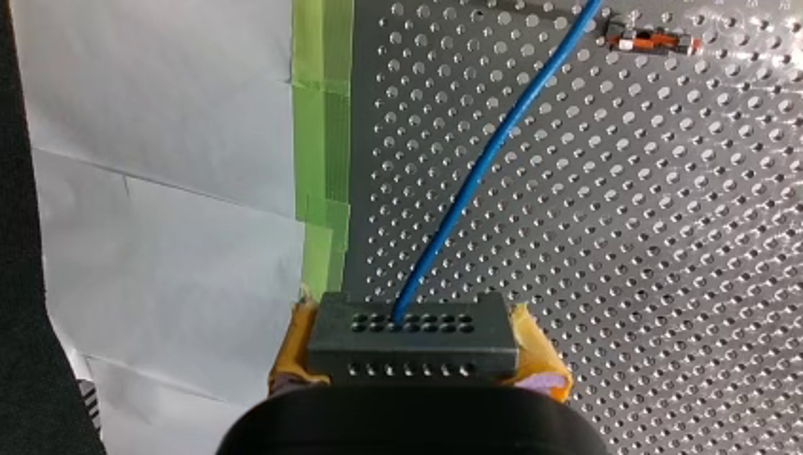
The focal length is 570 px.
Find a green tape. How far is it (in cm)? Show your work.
Position in the image: (322, 220)
Opposite edges: (296, 148), (349, 148)
Apparent size = 349 - 296 = 53 px
Physical size ≈ 4.7 cm
Distance = focal length × physical size / apparent size = 570 × 4.7 / 53 = 50.5 cm
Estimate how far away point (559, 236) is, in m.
0.47
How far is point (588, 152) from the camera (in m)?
0.44
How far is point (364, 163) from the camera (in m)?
0.48
